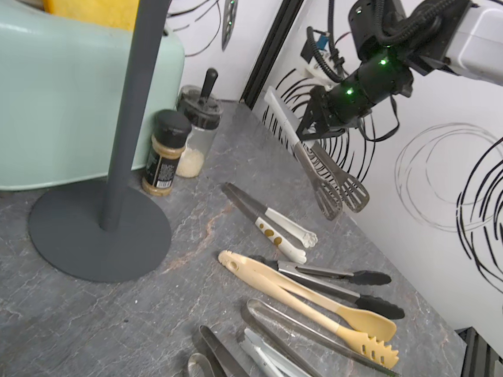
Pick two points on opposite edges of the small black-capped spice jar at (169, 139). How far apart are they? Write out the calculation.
Real span ≈ 10.9 cm
Edges: (158, 195), (175, 110)
Span in pixels = √((175 − 158)² + (195 − 110)²) = 87 px
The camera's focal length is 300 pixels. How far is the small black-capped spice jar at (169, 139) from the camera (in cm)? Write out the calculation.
Distance = focal length × real span / span in pixels = 300 × 10.9 / 87 = 37.6 cm
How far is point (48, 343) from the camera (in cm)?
24.7
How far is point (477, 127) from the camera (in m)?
0.531
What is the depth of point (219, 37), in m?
0.613
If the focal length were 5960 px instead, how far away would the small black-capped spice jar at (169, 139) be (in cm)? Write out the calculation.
Distance = focal length × real span / span in pixels = 5960 × 10.9 / 87 = 746.7 cm
